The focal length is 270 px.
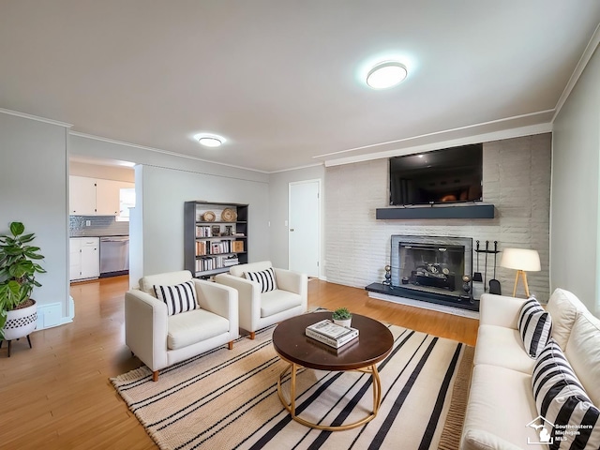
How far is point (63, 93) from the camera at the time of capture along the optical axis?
2545 millimetres

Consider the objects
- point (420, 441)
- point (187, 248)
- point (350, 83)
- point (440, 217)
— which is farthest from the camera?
point (187, 248)

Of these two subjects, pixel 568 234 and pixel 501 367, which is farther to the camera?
pixel 568 234

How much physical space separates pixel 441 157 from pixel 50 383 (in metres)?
5.11

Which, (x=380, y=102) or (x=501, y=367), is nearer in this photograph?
(x=501, y=367)

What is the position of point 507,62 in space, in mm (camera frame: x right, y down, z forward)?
(1611, -1262, 2070)

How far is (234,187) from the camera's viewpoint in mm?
5859

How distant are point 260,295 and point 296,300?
0.53 metres

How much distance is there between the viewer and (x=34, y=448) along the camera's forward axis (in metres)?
1.51

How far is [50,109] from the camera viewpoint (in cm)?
291

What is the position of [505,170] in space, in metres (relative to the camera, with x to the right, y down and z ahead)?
(2.83, -0.75, 3.67)

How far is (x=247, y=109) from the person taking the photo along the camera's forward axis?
2895 mm

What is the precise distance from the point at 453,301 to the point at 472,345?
1.09m

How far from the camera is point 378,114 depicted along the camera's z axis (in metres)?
3.06

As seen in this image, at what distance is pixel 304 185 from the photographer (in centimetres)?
599

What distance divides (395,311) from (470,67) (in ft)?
9.92

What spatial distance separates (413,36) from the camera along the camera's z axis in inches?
69.7

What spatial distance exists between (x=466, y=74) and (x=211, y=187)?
4528 mm

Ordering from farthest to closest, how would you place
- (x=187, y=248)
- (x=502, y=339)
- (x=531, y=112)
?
1. (x=187, y=248)
2. (x=531, y=112)
3. (x=502, y=339)

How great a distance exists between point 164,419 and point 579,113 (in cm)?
388

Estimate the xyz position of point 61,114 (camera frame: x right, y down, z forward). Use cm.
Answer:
(-274, -126, 306)

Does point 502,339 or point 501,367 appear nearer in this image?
point 501,367

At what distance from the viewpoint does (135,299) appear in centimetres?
232
